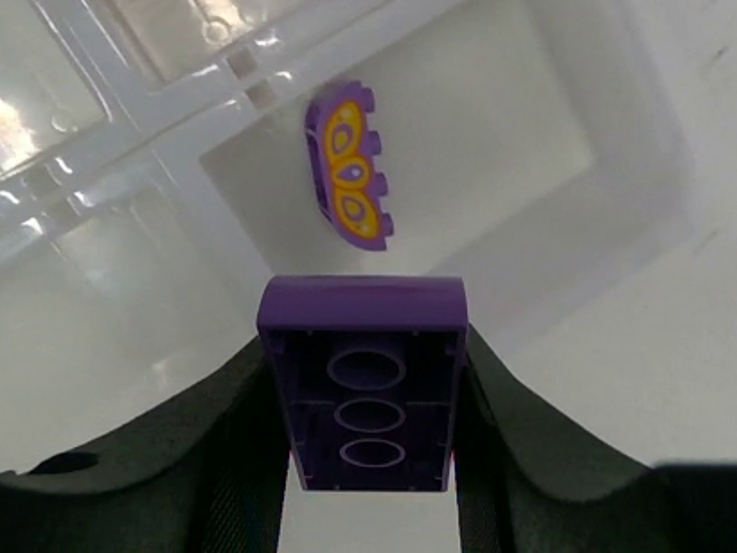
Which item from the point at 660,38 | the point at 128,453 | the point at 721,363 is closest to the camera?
the point at 128,453

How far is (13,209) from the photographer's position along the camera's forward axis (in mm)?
199

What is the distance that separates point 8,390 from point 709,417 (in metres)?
0.335

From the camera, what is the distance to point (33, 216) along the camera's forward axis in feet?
0.658

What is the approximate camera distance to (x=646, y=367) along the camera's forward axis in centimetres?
34.9

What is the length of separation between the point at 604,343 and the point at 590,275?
113 mm

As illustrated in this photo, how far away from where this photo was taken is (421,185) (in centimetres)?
29.7

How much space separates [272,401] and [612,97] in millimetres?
216

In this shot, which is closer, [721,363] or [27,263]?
[27,263]

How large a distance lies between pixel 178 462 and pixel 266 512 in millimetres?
42

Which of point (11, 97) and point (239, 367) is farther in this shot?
point (11, 97)

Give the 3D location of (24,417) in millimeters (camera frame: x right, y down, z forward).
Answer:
(-140, 57, 295)

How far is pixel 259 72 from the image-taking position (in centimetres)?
19.6

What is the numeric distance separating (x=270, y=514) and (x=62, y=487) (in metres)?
0.060

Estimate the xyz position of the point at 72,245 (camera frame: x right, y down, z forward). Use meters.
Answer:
(-0.115, -0.012, 0.279)

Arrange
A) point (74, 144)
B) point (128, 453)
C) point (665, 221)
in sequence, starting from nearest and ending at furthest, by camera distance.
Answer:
1. point (128, 453)
2. point (74, 144)
3. point (665, 221)

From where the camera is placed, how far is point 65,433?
0.301 meters

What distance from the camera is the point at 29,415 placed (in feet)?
0.969

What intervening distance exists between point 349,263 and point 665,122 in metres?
0.140

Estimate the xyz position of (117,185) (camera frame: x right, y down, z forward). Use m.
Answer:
(-0.071, -0.026, 0.201)

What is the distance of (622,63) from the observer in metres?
0.256

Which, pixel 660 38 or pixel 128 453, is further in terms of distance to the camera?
pixel 660 38

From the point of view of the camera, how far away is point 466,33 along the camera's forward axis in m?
0.281
